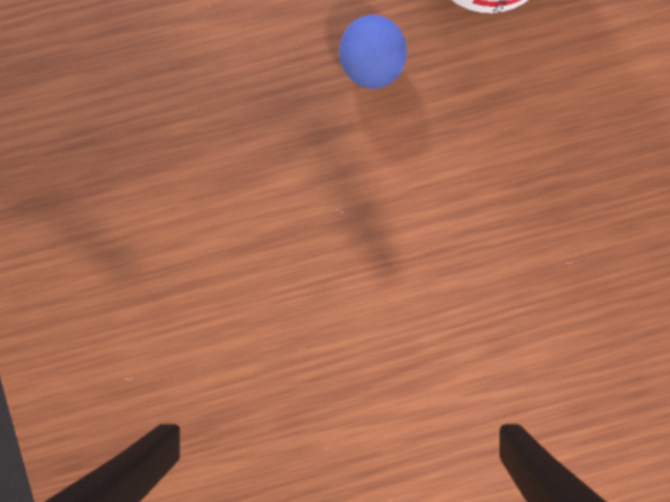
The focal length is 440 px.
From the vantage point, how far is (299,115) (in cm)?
25.2

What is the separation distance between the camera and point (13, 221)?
266 mm

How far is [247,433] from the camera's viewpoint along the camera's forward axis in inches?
10.27

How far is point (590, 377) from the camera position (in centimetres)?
24.6

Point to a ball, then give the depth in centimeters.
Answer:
(373, 52), 21.4 centimeters

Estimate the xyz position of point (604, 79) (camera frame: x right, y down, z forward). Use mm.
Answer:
(157, -100, 239)

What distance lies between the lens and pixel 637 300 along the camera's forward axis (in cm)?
24.2

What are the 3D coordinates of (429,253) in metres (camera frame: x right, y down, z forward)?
(0.056, 0.001, 0.250)

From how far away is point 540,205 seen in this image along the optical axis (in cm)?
24.4

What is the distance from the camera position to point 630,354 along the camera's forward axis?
244 millimetres

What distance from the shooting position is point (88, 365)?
10.46 inches
